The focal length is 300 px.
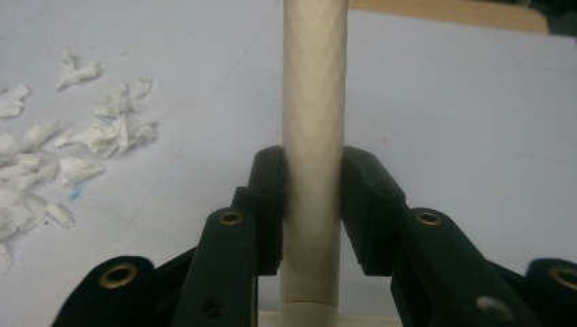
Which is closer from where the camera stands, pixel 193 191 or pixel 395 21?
pixel 193 191

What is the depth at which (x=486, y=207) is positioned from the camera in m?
0.180

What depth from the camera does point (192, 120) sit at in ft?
0.730

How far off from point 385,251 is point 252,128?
0.513 feet

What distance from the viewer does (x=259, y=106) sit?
0.754 feet

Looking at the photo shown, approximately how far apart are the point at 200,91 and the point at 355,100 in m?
0.125

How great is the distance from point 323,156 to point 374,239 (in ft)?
0.095

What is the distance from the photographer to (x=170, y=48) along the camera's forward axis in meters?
0.274

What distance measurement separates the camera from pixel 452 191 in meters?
0.186

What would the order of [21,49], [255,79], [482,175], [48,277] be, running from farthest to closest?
[21,49]
[255,79]
[482,175]
[48,277]

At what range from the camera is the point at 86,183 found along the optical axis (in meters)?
0.192

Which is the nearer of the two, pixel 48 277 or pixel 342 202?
pixel 342 202

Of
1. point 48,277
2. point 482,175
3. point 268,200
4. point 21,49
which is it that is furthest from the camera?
point 21,49

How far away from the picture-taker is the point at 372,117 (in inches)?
8.73

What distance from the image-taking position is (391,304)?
5.90 inches

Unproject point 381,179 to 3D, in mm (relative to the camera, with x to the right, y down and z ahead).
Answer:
(26, 4, 82)

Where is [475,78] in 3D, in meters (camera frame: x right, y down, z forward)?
(0.157, -0.071, 0.246)

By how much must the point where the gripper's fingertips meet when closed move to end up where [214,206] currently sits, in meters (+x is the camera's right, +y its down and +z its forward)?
(-0.054, 0.020, 0.070)

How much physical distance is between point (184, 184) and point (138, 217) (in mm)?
33

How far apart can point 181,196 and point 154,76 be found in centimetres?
12.4

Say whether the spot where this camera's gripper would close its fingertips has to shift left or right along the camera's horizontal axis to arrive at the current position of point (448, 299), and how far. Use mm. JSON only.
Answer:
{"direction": "right", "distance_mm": 19}

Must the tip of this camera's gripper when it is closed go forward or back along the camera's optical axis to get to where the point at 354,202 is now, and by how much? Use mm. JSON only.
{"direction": "back", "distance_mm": 27}

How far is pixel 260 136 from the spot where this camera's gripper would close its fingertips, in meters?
0.108

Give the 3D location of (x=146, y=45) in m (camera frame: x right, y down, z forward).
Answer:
(-0.134, -0.111, 0.277)

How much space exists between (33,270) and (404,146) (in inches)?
9.32

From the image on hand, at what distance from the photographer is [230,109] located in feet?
0.749

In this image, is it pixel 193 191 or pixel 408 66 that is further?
pixel 408 66
